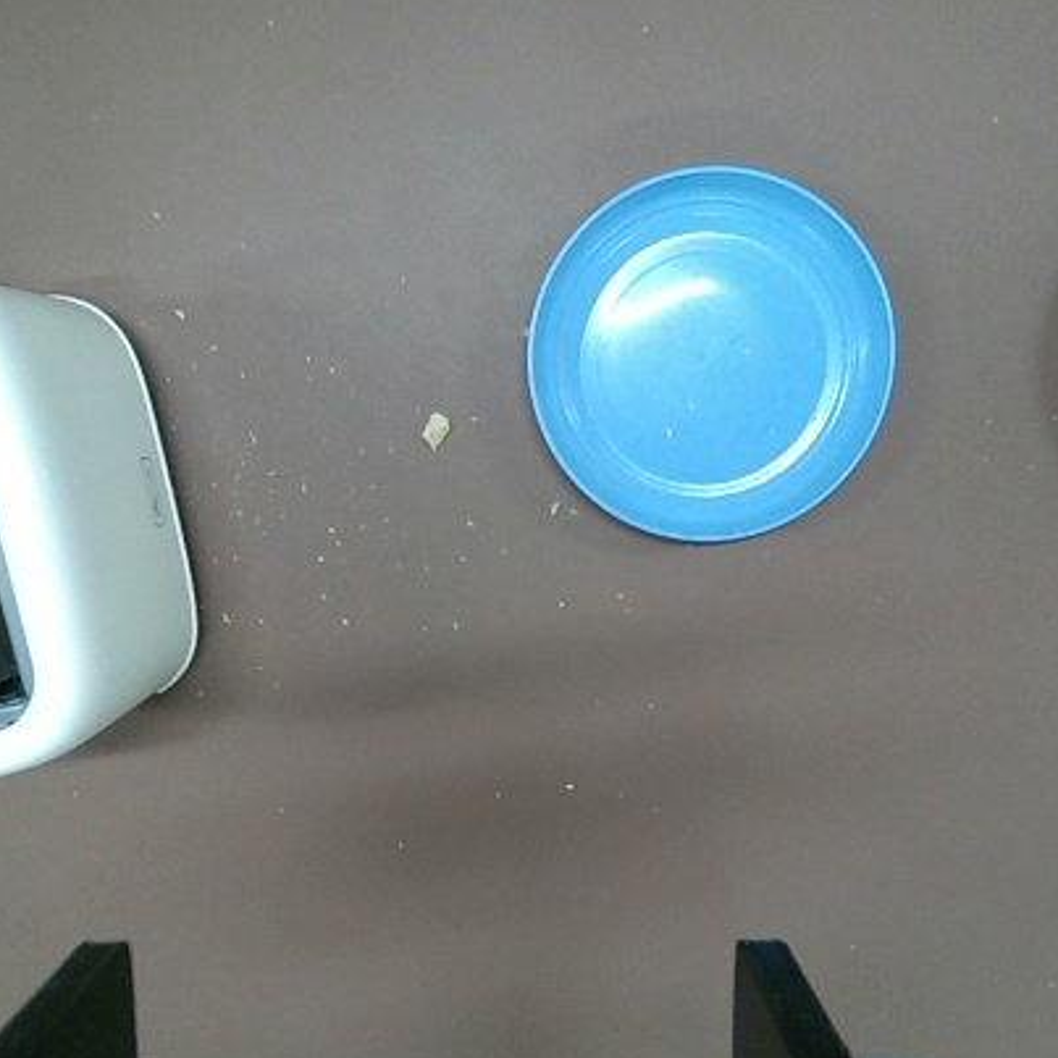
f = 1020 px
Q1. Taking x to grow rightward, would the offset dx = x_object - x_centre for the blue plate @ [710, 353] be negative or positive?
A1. positive

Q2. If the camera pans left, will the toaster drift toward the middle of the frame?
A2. yes

